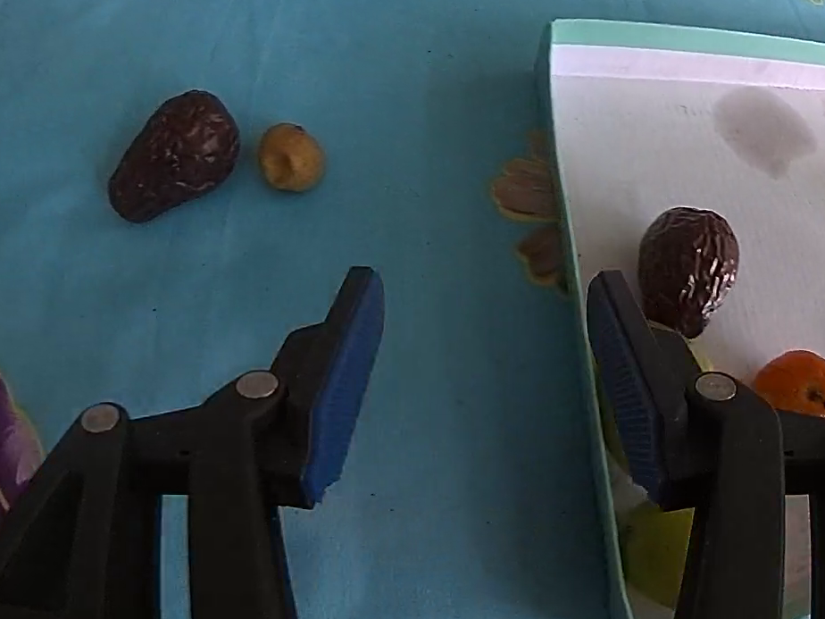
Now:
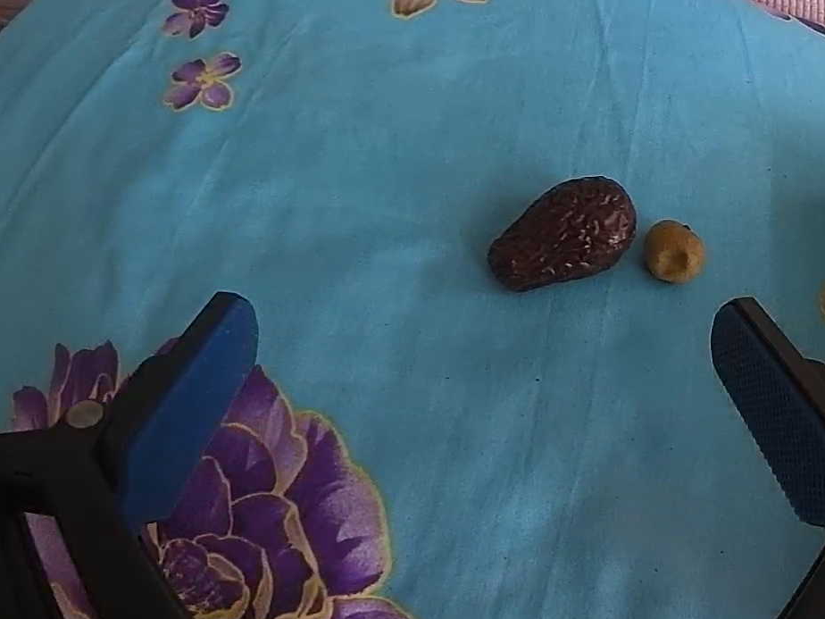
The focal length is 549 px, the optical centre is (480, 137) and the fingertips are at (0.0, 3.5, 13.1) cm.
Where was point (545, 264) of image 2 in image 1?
[145, 190]
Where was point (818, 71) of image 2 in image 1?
out of view
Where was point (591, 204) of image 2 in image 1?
[176, 120]
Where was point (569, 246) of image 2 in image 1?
[159, 166]
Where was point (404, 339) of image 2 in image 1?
[50, 286]
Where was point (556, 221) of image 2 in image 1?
[148, 144]
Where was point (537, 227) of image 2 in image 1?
[137, 153]
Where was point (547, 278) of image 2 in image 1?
[155, 203]
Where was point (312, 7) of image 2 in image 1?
out of view
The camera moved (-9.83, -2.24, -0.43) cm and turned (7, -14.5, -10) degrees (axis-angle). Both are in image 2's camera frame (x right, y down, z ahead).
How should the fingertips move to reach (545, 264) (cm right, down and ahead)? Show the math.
In image 1: (145, 190)
Lens distortion: too large to triangulate
Estimated depth ≈ 19.0 cm
Right of the camera = (x - centre x) * depth / focal length = (545 - 480) * 19.0 / 549 = 2.2 cm
Down from the camera = (y - centre y) * depth / focal length = (264 - 137) * 19.0 / 549 = 4.4 cm
From the fingertips = (right, down, depth) - fingertips = (2.2, 4.4, 19.0) - (0.0, 3.5, 13.1) = (2.2, 0.9, 5.9) cm
Would the fingertips close on that exact spot? no
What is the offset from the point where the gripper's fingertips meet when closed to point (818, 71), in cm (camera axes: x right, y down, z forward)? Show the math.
In image 1: out of view, so can't triangulate
Estimated depth ≈ 28.4 cm
Right of the camera ≈ 20.4 cm
Down from the camera ≈ -3.9 cm
From the fingertips = (right, down, depth) - fingertips = (20.4, -3.9, 28.4) - (0.0, 3.5, 13.1) = (20.4, -7.4, 15.3) cm
Would the fingertips close on that exact spot? no
